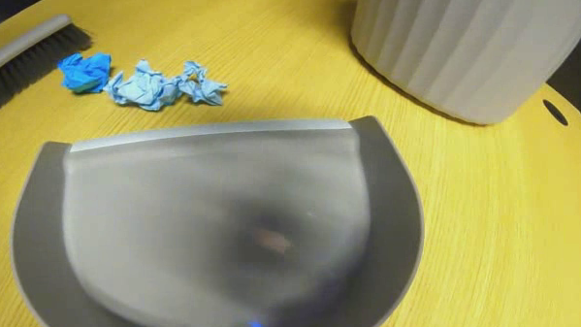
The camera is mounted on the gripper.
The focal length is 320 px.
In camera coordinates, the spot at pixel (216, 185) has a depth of 17.6 cm.
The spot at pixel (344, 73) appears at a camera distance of 28.1 cm.
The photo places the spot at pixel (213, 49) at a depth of 28.4 cm.
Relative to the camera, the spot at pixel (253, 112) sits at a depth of 23.0 cm.
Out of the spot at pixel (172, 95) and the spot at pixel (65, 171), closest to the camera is the spot at pixel (65, 171).
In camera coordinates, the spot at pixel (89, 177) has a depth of 16.3 cm.
